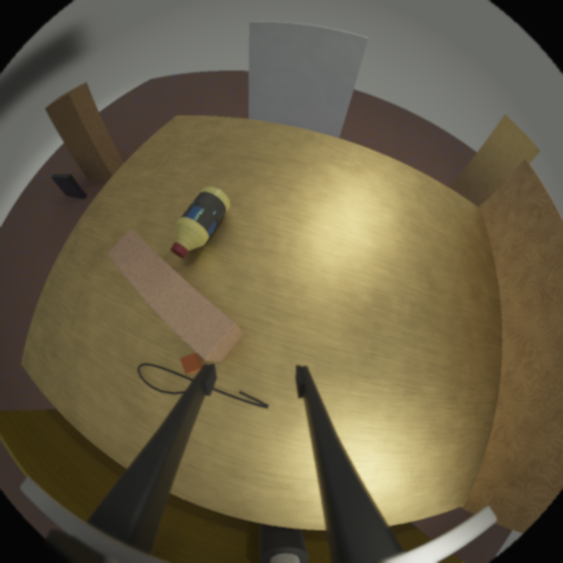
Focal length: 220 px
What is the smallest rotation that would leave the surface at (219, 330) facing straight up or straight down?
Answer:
1°
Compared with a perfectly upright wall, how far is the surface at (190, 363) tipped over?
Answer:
89°
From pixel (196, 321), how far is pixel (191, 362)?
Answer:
90 mm
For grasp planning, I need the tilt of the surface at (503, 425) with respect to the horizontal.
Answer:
90°
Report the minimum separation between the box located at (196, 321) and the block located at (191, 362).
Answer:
14 mm
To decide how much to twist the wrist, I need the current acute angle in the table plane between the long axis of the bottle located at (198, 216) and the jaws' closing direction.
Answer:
67°
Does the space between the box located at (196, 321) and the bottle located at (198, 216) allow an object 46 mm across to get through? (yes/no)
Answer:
No
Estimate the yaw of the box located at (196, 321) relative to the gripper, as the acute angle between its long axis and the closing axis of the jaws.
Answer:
37°
